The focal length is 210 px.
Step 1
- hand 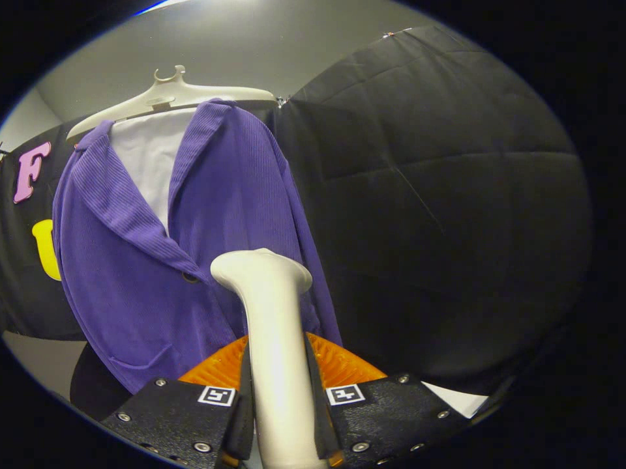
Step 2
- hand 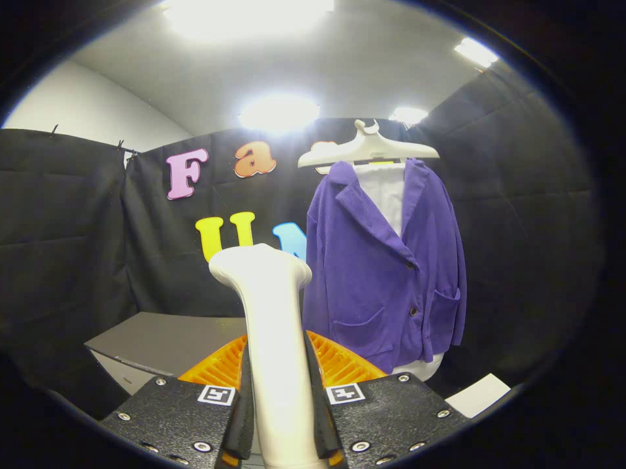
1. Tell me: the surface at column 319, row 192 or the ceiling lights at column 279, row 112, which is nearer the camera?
surface at column 319, row 192
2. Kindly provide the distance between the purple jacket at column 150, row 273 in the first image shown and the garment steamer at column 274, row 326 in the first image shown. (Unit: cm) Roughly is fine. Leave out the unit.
16
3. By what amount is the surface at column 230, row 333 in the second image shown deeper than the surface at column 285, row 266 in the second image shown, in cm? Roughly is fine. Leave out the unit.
28
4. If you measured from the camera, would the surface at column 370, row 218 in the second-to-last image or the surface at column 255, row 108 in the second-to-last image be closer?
surface at column 255, row 108 in the second-to-last image
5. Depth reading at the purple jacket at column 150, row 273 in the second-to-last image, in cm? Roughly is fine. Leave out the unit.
18
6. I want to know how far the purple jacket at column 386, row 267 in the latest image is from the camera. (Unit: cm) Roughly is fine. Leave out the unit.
43
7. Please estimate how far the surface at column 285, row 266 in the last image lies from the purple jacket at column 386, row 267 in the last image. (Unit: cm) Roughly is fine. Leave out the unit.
33
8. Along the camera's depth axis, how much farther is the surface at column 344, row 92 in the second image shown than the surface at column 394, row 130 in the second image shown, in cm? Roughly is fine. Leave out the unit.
88
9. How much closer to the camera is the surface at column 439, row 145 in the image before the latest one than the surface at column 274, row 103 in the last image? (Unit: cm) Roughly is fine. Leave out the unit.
186
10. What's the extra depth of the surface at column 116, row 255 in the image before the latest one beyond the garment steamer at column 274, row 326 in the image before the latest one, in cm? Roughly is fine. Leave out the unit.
5
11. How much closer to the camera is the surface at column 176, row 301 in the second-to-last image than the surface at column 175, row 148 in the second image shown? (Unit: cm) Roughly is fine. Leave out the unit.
78
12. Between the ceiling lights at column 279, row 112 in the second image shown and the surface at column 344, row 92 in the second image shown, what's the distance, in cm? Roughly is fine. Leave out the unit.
97
